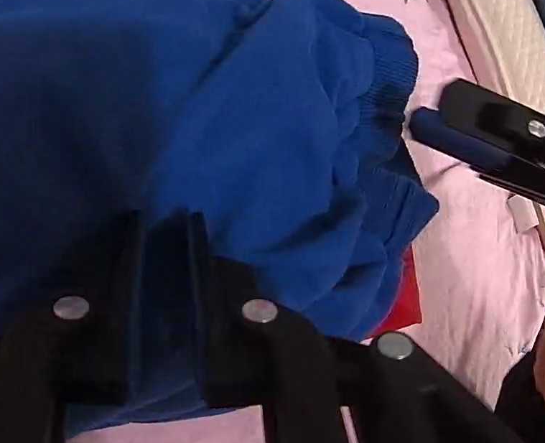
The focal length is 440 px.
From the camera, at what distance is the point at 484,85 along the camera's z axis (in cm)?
57.2

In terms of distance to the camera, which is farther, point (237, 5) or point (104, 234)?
point (237, 5)

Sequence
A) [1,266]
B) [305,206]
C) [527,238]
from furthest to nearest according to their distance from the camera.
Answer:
[527,238]
[305,206]
[1,266]

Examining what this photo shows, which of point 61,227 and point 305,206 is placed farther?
point 305,206

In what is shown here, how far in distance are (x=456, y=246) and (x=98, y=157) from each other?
0.328 metres

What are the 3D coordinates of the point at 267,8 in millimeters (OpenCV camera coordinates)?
(0, -70, 134)

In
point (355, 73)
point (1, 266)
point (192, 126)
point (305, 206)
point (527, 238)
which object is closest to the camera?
point (1, 266)

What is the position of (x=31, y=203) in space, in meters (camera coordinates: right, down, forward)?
(-0.058, -0.002, 0.096)

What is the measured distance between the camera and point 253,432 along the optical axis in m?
0.176

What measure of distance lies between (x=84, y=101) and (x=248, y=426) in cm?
14.6

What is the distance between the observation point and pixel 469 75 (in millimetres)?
566

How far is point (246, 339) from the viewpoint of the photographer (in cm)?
7.7

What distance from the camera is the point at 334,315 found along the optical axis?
0.496ft

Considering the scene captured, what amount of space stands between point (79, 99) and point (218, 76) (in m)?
0.040

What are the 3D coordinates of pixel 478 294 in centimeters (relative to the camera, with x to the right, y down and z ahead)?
(18.3, 7.3, 35.7)

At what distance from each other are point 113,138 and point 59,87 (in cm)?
1.9

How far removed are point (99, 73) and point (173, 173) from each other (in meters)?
0.032

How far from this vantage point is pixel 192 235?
10.3 centimetres

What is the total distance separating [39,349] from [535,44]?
70.9 cm

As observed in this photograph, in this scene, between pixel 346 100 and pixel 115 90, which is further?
pixel 346 100

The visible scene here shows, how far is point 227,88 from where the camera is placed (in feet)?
0.389

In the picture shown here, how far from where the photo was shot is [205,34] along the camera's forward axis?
0.388ft

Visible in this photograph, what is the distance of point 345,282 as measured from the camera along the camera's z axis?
158 mm
